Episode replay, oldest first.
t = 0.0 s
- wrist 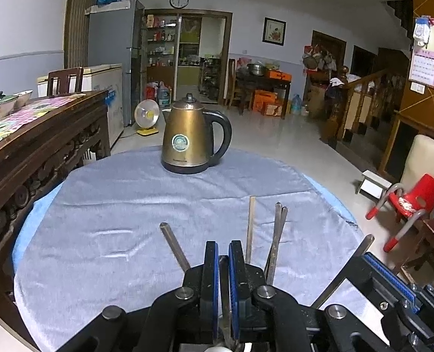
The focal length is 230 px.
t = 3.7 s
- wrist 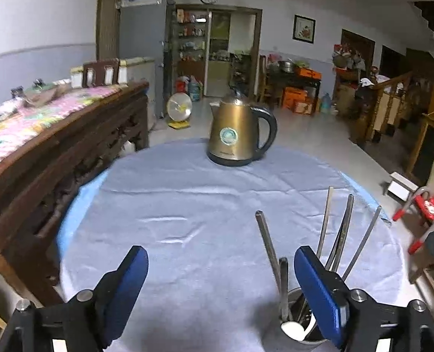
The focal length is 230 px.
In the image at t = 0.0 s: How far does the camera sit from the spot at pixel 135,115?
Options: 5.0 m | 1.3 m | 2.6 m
2.6 m
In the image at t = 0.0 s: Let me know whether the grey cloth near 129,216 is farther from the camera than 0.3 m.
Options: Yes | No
Yes
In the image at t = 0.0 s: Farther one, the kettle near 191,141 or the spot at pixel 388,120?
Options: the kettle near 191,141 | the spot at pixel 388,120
the spot at pixel 388,120
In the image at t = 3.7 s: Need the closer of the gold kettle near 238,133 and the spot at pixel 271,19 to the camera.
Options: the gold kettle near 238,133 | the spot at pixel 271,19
the gold kettle near 238,133
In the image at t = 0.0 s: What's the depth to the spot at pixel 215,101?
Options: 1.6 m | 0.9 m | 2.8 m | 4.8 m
4.8 m
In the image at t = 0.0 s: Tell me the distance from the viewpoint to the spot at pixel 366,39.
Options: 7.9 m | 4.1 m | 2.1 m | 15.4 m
4.1 m
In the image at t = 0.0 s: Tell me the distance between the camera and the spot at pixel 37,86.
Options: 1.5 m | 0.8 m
1.5 m
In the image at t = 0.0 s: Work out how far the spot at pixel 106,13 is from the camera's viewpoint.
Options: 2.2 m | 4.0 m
2.2 m
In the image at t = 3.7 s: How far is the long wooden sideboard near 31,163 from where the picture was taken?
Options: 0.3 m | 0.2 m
0.3 m
